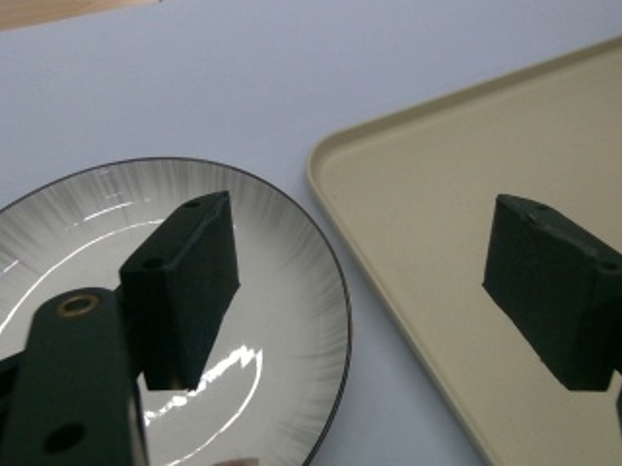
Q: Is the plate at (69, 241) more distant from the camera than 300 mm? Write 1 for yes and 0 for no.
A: 0
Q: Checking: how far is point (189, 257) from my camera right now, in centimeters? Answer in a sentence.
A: The estimated depth of point (189, 257) from the camera is 8.2 cm.
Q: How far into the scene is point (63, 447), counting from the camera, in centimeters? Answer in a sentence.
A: The estimated depth of point (63, 447) from the camera is 5.1 cm.
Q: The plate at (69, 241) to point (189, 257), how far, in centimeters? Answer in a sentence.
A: The plate at (69, 241) and point (189, 257) sit about 17.1 cm from each other.
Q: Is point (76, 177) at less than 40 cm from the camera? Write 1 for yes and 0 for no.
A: 1
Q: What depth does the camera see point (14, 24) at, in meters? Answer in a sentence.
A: Measured from the camera, point (14, 24) is 0.369 m away.
